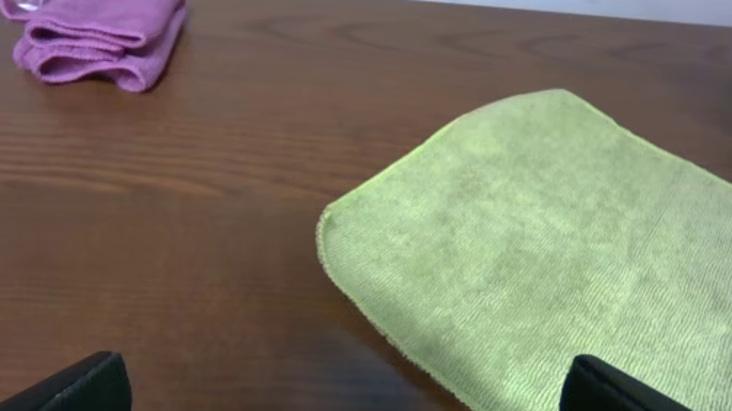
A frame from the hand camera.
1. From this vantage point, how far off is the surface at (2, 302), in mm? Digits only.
235
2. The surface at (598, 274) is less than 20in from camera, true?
Yes.
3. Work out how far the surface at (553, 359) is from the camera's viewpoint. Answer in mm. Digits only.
256
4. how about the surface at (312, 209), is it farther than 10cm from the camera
Yes.
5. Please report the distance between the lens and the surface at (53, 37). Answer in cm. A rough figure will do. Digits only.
36
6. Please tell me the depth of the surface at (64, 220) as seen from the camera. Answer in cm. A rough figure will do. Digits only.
28
